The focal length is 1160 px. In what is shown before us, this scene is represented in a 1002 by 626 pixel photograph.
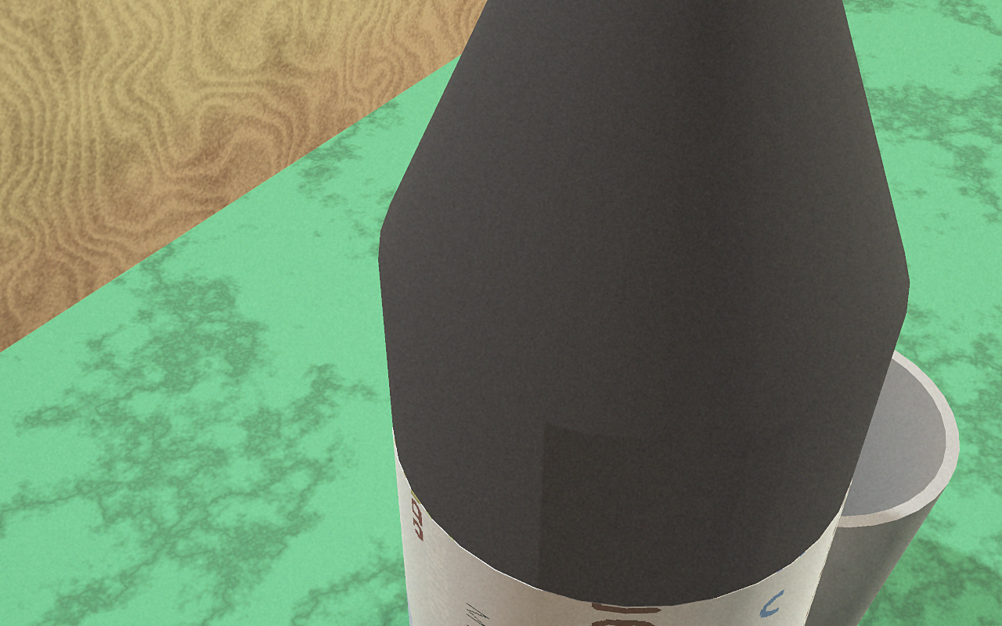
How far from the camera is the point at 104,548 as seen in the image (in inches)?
13.88

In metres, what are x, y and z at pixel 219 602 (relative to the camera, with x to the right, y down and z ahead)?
(-0.082, 0.085, 0.339)

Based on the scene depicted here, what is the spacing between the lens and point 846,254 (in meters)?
0.14

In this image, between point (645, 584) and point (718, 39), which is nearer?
point (718, 39)

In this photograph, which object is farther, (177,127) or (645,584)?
(177,127)

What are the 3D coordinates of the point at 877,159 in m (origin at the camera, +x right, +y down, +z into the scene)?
(0.048, -0.020, 0.148)

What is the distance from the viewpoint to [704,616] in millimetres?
168

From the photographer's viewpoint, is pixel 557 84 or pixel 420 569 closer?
pixel 557 84

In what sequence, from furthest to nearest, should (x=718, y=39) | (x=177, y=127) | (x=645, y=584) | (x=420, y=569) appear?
(x=177, y=127), (x=420, y=569), (x=645, y=584), (x=718, y=39)

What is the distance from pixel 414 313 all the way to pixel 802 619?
0.301 ft

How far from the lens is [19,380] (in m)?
0.41

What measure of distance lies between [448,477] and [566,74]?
62mm

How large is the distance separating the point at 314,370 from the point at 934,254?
24.7 centimetres

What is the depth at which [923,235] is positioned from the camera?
46.7 cm

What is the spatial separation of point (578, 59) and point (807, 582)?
0.10 meters

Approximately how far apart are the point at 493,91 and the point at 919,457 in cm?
18.9

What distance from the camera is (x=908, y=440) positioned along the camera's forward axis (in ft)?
0.95

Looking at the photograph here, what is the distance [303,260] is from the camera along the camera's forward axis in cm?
45.3

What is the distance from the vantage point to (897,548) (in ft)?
0.87

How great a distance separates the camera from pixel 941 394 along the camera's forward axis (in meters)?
0.28

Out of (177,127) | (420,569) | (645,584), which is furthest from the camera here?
(177,127)

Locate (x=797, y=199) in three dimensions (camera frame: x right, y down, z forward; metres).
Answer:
(0.034, -0.013, 0.134)

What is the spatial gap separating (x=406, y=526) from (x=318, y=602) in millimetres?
159
